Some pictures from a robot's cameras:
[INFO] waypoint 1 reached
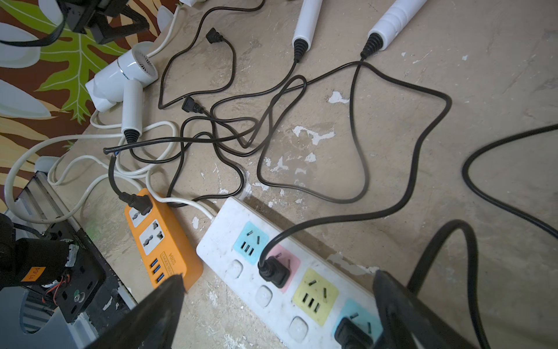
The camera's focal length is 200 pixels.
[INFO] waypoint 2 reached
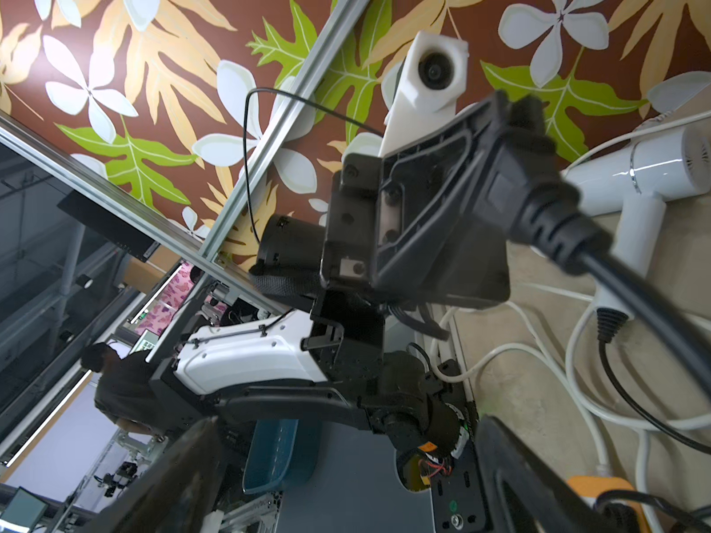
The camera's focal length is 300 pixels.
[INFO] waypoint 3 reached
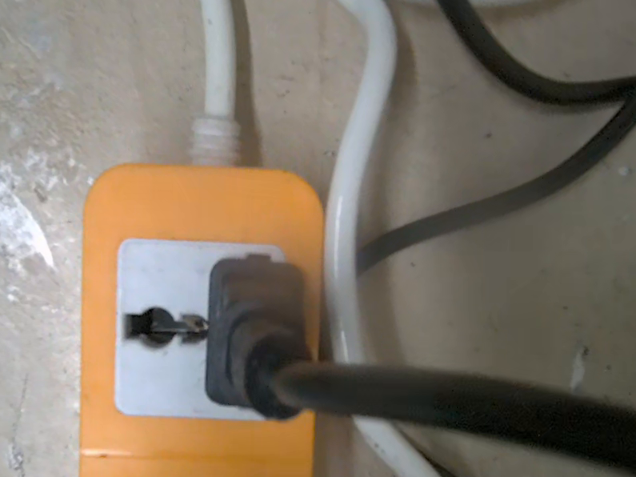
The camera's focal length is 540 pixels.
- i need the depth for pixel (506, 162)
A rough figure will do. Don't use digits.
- fifteen centimetres
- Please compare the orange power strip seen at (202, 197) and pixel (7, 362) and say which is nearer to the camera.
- the orange power strip seen at (202, 197)
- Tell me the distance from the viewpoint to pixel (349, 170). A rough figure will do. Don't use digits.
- eleven centimetres
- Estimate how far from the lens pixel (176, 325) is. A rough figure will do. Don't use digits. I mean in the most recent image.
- ten centimetres
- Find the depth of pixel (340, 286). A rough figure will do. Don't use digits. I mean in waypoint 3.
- eleven centimetres
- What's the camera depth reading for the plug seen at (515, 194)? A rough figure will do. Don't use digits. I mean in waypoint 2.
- eight centimetres
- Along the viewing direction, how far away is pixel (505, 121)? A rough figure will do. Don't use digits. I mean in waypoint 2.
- nine centimetres
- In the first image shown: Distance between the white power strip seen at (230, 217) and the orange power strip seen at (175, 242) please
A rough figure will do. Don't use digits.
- eight centimetres
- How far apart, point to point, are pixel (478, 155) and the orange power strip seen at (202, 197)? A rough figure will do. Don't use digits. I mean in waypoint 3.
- seven centimetres
